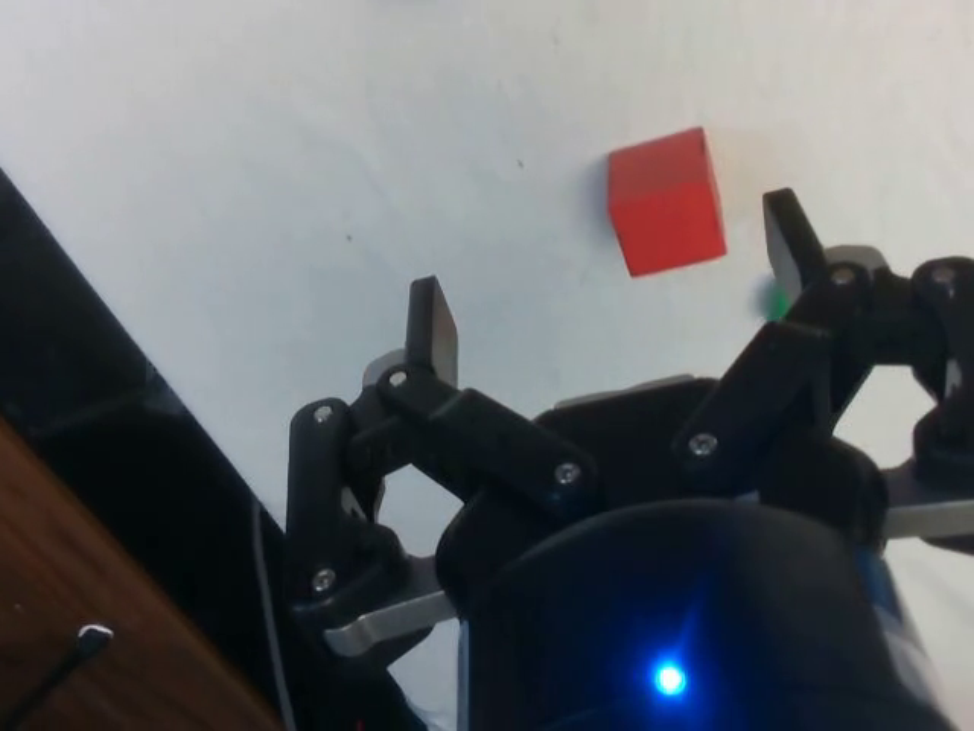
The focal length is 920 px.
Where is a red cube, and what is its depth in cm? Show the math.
Position in the image: (664, 204)
Edge pixels: (649, 142), (678, 265)
Apparent size = √((678 - 649)² + (265 - 142)²) = 126 px
True size ≈ 6.4 cm
Distance = focal length · true size / apparent size = 920 · 6.4 / 126 = 46.7 cm
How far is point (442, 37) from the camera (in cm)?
45.0
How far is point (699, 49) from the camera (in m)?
0.441
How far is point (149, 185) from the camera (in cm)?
52.9
